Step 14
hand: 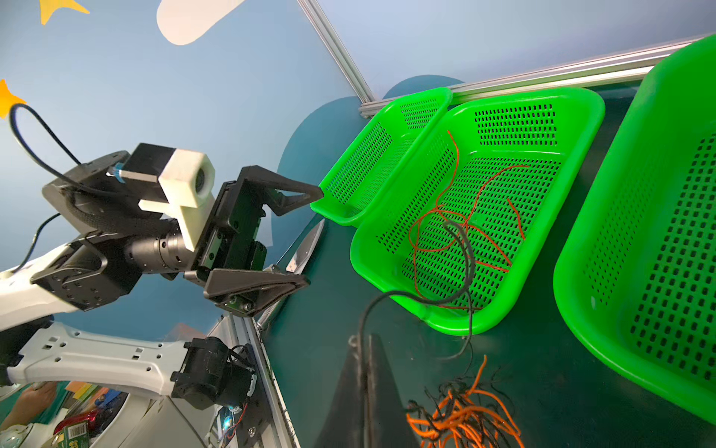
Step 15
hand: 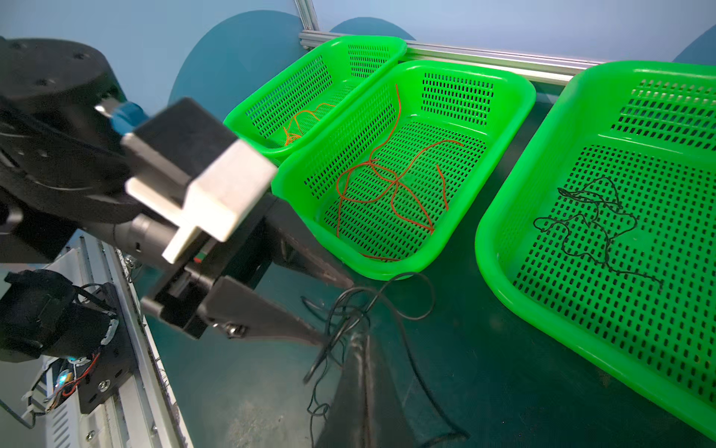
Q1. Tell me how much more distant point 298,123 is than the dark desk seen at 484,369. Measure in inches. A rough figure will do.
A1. 14 inches

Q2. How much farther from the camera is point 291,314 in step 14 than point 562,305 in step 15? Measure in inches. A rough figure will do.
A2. 12 inches

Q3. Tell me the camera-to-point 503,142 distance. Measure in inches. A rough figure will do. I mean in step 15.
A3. 12 inches

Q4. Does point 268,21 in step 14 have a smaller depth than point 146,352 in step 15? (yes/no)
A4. No

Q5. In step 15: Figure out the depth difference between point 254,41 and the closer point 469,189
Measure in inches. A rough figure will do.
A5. 16 inches

